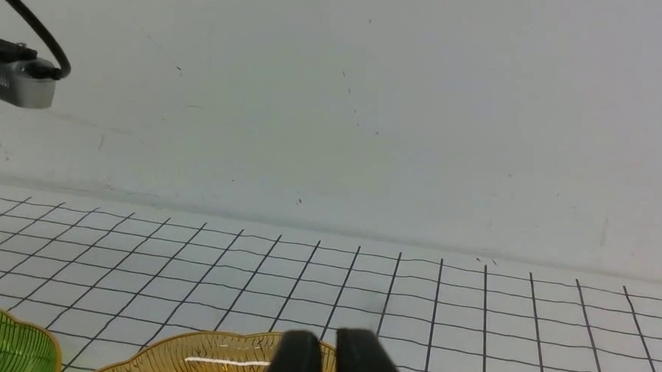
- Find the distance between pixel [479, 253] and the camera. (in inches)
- Approximately 31.4 inches.
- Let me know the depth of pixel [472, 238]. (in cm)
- I'd estimate 79.3 centimetres.
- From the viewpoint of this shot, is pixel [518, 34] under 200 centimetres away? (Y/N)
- Y
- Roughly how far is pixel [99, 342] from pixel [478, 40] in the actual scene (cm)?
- Around 46.9 centimetres, point to point.
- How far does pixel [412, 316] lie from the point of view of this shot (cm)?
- Approximately 67.1 centimetres.
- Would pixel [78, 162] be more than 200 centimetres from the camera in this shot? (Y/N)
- N
